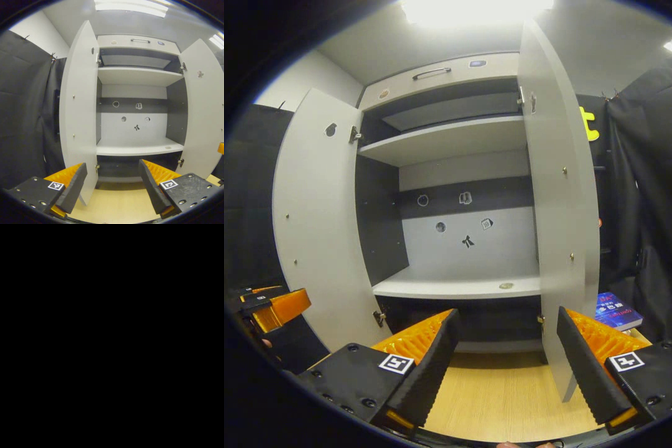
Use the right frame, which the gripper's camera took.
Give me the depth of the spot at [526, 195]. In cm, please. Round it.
~61 cm
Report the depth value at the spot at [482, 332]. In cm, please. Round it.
~59 cm
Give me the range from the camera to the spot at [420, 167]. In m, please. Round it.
~0.72 m
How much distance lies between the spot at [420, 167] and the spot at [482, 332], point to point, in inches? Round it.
~28 in
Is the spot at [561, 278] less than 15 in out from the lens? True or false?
true
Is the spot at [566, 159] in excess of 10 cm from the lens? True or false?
true
